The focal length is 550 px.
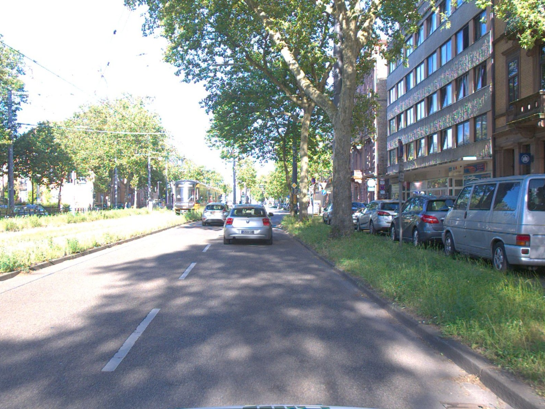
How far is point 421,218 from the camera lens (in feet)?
52.1

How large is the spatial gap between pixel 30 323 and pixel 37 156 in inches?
2080

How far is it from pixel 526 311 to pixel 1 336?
607 centimetres

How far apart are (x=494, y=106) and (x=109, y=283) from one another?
25541mm

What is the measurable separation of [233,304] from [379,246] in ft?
23.9

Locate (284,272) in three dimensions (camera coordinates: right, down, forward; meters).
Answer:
(0.27, 1.45, 12.36)

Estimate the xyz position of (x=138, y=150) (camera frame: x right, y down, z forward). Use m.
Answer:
(-14.93, -5.70, 60.85)

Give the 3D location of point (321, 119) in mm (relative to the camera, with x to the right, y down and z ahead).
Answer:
(3284, -5465, 37129)

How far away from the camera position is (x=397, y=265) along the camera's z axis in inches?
425

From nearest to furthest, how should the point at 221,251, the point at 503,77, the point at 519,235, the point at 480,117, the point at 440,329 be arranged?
1. the point at 440,329
2. the point at 519,235
3. the point at 221,251
4. the point at 503,77
5. the point at 480,117

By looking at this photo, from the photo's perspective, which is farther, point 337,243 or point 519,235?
point 337,243

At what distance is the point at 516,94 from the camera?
93.0 feet

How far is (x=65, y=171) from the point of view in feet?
219

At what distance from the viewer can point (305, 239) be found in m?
20.9

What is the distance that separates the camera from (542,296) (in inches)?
261

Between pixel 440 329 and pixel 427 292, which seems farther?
pixel 427 292

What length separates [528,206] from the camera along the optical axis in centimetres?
982

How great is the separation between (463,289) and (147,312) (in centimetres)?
423

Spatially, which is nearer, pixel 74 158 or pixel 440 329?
pixel 440 329

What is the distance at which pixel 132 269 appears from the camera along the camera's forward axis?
493 inches

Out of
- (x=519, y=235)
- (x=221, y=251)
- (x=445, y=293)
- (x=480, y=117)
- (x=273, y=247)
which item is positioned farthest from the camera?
(x=480, y=117)

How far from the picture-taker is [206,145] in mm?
62551

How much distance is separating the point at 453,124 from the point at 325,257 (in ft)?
78.6
